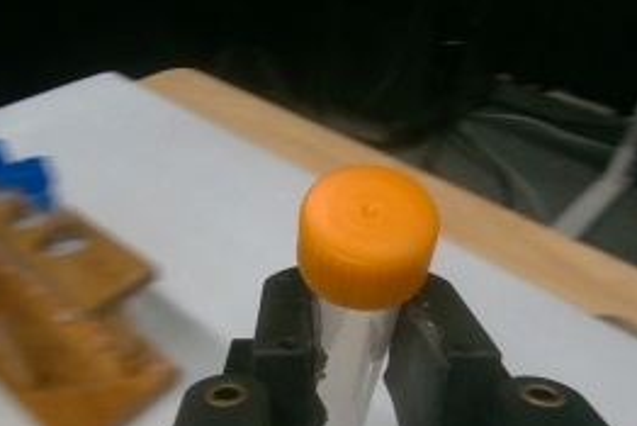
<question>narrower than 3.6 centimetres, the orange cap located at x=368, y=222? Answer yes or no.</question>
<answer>yes</answer>
